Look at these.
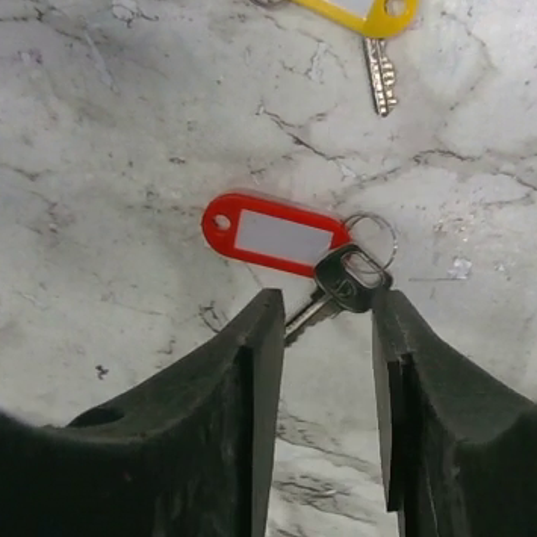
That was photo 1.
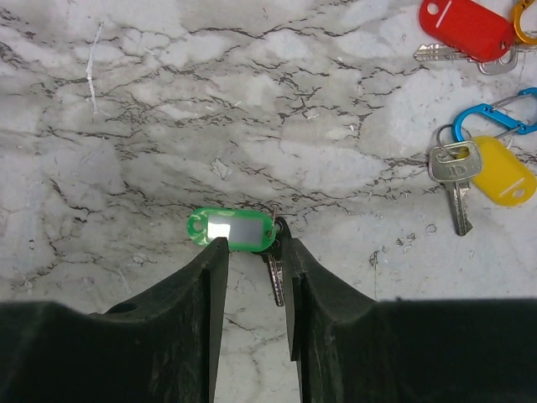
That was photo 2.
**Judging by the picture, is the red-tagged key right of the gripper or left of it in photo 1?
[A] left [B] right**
A

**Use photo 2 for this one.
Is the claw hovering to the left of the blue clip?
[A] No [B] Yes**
B

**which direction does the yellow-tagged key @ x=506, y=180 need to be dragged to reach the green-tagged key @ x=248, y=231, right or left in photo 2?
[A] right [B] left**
B

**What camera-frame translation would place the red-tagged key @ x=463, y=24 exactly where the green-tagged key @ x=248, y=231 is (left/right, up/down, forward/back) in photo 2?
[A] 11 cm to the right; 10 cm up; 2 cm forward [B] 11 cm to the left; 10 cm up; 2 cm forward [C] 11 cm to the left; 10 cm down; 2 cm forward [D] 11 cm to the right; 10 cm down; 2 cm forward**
C

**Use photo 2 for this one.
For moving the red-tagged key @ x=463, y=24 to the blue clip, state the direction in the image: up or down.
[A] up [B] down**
B

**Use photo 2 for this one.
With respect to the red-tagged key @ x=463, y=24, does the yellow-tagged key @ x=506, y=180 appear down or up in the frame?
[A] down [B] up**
A

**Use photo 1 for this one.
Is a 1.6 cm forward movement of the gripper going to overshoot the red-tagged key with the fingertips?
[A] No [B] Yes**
A

